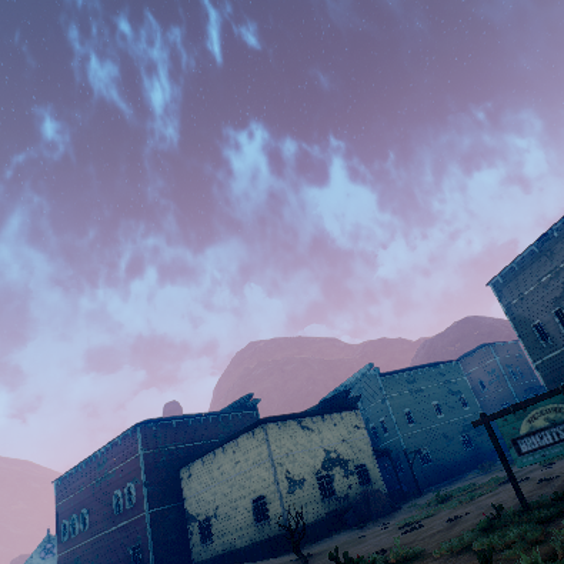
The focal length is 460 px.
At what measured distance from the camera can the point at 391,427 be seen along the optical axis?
47.5 metres

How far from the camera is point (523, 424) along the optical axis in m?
10.6

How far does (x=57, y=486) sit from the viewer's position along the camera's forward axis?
1842 inches

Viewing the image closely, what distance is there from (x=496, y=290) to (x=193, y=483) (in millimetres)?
25596

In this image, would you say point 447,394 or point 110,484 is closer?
point 110,484

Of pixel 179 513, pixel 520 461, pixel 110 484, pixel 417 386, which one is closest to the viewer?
pixel 520 461

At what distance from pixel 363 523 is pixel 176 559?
47.3ft

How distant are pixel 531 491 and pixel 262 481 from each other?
63.0 feet

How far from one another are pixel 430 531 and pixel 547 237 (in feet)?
65.0

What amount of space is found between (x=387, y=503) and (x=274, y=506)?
6876 millimetres

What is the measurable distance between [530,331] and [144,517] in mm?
29597

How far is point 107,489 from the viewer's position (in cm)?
3966

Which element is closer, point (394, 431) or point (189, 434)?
point (189, 434)

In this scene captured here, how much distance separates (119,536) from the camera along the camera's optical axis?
123ft

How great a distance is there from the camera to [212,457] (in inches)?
1332

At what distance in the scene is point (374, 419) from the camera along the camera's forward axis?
50.1m

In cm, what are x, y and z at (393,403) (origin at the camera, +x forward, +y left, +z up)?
(4804, -1185, -1251)

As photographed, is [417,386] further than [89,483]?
Yes

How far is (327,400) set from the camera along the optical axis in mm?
39036

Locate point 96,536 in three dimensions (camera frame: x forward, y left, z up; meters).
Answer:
(39.96, 14.38, -19.91)

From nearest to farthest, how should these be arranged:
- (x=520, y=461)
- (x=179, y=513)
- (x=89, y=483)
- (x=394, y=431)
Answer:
1. (x=520, y=461)
2. (x=179, y=513)
3. (x=89, y=483)
4. (x=394, y=431)

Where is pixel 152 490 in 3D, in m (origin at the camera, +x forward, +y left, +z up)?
(36.00, 9.19, -15.00)

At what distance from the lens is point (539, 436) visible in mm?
10318
